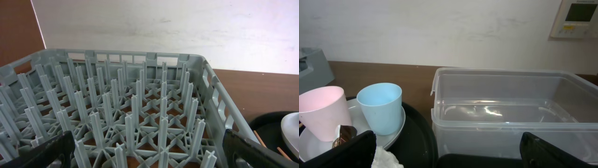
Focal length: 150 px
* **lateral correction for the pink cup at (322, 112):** left
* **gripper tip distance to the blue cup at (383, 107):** 7.3 in
